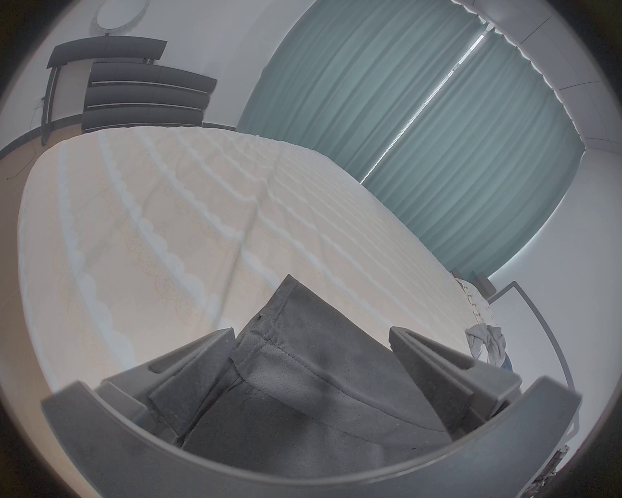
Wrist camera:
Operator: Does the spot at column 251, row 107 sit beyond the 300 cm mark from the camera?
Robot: No
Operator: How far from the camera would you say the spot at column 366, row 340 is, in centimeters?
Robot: 18.4 cm, roughly.
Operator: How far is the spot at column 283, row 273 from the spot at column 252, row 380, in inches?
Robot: Around 4.9 in.
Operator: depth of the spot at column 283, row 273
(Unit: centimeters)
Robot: The camera is 20.0 cm from the spot at column 283, row 273.
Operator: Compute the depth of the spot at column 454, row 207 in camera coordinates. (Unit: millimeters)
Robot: 1217 mm, roughly.
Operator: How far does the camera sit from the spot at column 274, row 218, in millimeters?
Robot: The spot at column 274, row 218 sits about 260 mm away.
